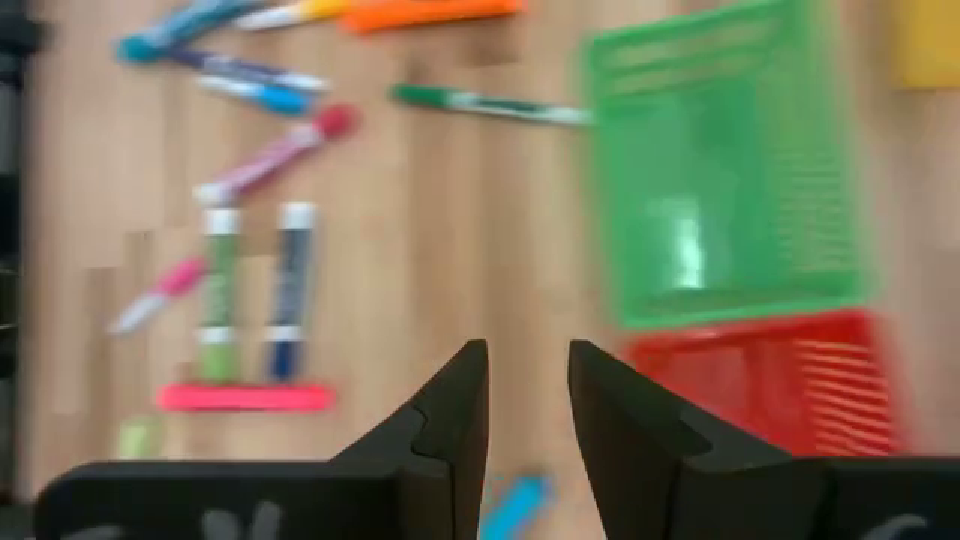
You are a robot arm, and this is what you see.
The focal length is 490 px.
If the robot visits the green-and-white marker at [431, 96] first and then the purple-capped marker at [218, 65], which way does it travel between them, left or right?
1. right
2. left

2. left

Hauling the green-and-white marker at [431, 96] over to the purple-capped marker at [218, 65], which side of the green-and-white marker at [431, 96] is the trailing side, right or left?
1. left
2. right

2. right

